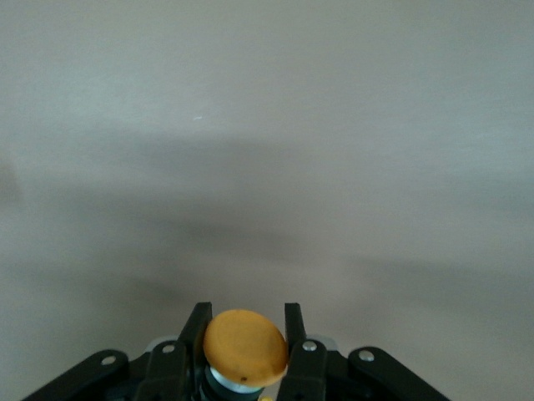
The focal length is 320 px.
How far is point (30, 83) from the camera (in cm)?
31.6
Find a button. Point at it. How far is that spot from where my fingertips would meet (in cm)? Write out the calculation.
Where the fingertips would meet: at (247, 319), depth ≈ 16.4 cm
Button: at (245, 349), depth ≈ 13.7 cm
Ahead = object depth − fingertip depth = 13.7 − 16.4 = -2.7 cm
Right of the fingertips ≈ 0.1 cm
Down from the fingertips ≈ 0.3 cm
Straight-line distance = √(ahead² + right² + down²) = √((-2.7)² + 0.1² + 0.3²) = 2.7 cm
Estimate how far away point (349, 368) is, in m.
0.108
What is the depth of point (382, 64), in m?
0.259
